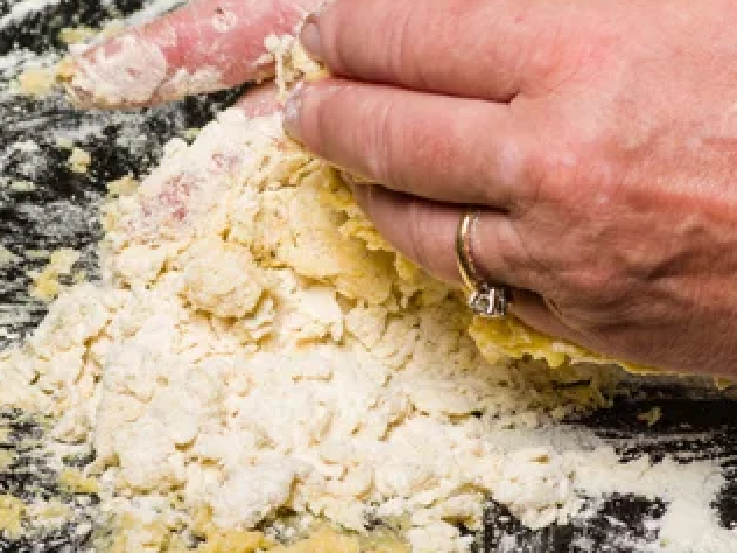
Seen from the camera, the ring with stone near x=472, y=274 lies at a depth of 48.3 cm.
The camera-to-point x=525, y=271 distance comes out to 47.5 cm.
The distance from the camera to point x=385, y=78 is 48.1 cm.
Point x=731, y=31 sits 45.8 cm from the camera.
